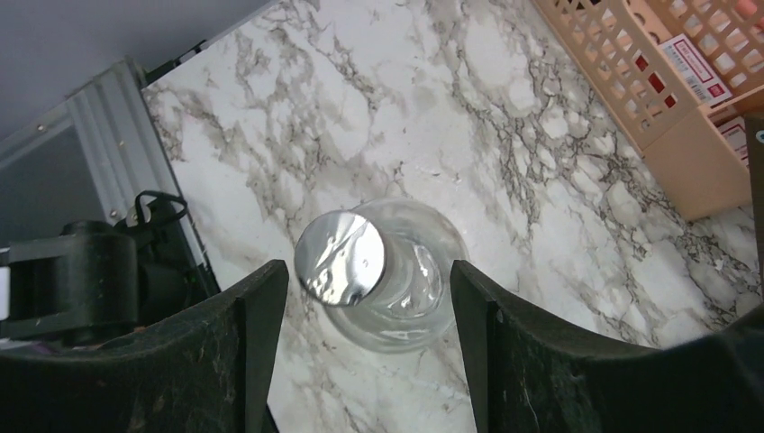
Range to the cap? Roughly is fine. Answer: about 0.13 m
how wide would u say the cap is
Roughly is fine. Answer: about 0.03 m
